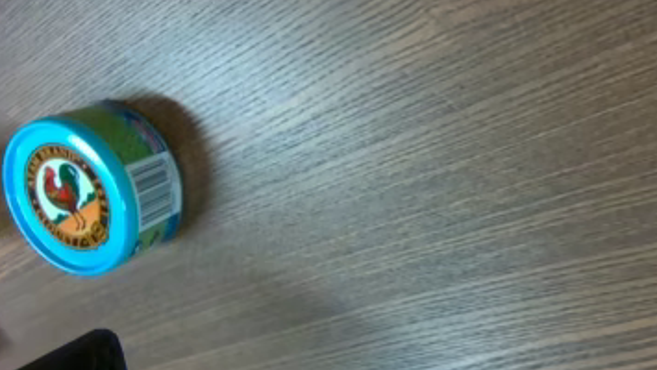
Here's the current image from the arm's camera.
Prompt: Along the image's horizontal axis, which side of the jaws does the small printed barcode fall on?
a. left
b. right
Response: a. left

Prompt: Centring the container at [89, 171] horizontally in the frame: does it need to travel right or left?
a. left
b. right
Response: b. right

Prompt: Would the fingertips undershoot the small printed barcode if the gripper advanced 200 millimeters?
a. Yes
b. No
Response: b. No

